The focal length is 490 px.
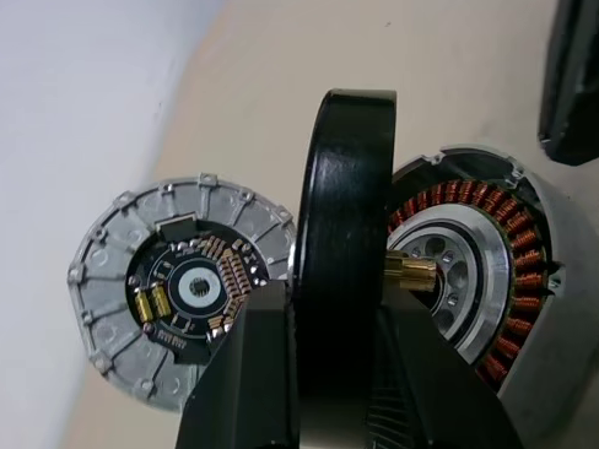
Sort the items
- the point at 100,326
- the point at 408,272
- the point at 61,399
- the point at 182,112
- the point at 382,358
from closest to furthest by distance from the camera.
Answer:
1. the point at 382,358
2. the point at 408,272
3. the point at 100,326
4. the point at 61,399
5. the point at 182,112

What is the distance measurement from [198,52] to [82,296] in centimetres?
69.2

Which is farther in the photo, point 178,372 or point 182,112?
point 182,112

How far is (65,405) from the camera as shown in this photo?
0.599 metres

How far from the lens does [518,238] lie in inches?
4.94

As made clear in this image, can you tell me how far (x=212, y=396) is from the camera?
0.212ft

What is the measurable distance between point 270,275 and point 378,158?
0.338 feet

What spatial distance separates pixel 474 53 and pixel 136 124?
24.21 inches

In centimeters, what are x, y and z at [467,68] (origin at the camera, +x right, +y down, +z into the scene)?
(6.9, -6.5, 20.5)

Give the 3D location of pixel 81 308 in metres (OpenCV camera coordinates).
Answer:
(-0.075, 0.029, 0.161)

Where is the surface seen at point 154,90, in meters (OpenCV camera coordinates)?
(-0.225, -0.208, 0.750)

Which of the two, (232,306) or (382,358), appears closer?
(382,358)

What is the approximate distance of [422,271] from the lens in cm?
11.1

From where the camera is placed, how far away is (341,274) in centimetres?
7.8

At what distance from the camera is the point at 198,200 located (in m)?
0.190

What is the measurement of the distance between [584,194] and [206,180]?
130 mm

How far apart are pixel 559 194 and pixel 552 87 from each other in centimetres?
6.0

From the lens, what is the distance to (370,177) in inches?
3.38

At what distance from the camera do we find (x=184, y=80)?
0.775 m

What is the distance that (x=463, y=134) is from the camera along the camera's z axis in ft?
0.630

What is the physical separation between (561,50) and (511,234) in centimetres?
6.6

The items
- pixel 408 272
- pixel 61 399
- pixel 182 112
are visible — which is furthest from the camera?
pixel 182 112

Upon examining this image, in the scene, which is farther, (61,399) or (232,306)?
(61,399)
